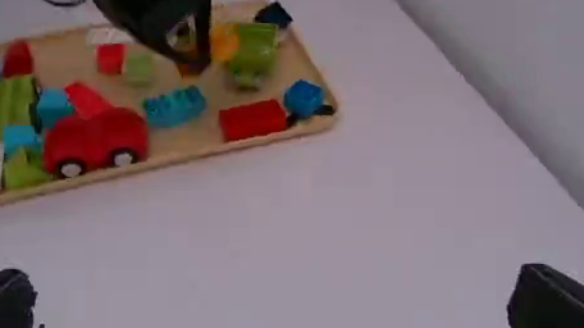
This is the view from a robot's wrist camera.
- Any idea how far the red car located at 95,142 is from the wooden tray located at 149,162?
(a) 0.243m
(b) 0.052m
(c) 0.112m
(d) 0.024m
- b
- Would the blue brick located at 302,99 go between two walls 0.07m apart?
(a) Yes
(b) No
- a
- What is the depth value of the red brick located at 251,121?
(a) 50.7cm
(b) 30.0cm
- a
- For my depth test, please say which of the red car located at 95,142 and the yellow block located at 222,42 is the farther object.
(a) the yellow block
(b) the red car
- a
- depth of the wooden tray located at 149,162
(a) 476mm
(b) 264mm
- a
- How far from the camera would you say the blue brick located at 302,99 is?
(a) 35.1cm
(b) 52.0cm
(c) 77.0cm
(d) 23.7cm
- b
